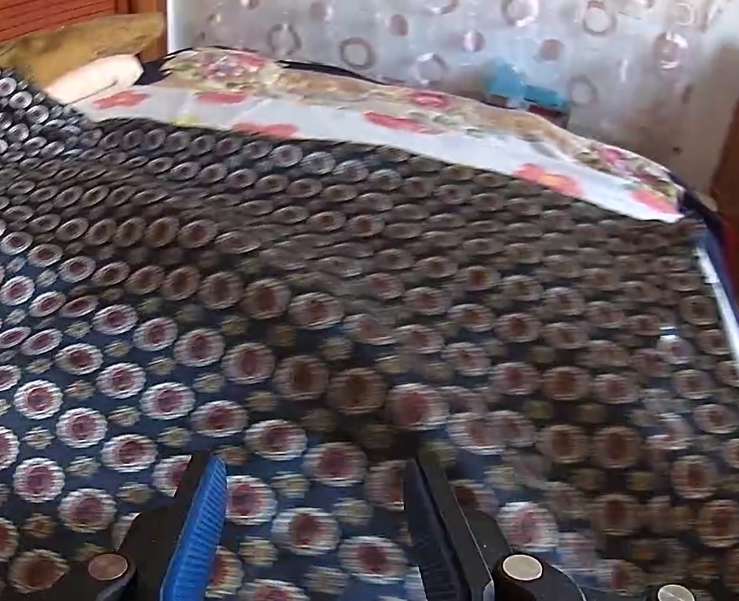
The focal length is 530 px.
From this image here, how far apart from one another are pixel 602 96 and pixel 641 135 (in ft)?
0.70

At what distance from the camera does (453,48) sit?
1.88 m

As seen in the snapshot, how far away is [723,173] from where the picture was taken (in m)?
1.71

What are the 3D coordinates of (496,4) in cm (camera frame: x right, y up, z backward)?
(49.6, 110.6, -173.5)

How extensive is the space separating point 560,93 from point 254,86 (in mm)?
1178

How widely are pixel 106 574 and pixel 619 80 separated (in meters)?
2.10

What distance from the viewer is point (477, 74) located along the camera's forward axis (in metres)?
1.91

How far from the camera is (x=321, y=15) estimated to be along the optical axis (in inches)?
76.26

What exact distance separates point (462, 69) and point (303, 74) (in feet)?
2.53

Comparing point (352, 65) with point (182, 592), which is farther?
point (352, 65)

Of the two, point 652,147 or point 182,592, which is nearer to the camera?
point 182,592

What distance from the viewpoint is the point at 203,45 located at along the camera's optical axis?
2136 millimetres

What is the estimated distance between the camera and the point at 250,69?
137.3 centimetres

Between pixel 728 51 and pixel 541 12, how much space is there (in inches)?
28.96

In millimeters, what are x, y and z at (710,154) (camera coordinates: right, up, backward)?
(1345, 585, -1721)

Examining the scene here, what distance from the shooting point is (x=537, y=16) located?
1711 millimetres

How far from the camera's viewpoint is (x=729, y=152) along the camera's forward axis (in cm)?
167.1

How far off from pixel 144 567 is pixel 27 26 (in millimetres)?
1353

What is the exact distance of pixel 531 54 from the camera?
1.80 meters

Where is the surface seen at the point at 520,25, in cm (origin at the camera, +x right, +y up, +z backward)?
(58.5, 103.4, -175.5)
